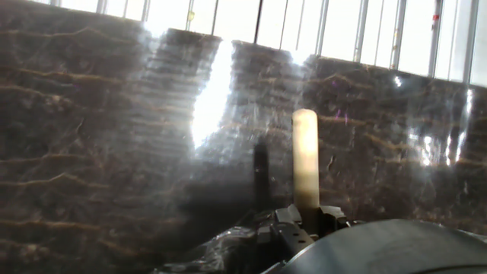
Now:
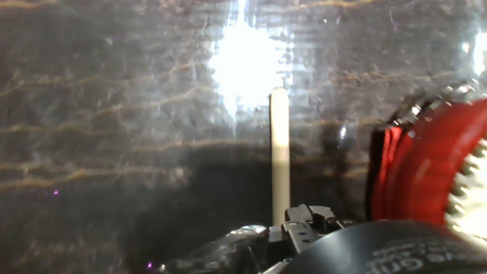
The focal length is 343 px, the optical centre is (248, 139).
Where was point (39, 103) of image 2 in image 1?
out of view
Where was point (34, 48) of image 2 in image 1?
out of view
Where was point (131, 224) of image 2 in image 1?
out of view
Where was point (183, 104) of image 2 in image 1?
[46, 188]
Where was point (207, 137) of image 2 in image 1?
[62, 220]
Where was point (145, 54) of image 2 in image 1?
[22, 141]
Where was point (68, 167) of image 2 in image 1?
out of view
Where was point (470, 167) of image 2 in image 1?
out of view
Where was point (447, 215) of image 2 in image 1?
out of view
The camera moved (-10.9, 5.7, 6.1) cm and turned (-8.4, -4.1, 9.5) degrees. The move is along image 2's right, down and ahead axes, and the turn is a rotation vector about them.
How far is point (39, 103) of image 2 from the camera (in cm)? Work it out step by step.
Match in image 1: out of view, so can't triangulate
Estimated depth ≈ 28.4 cm
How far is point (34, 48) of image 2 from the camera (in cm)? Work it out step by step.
Match in image 1: out of view, so can't triangulate
Estimated depth ≈ 27.8 cm
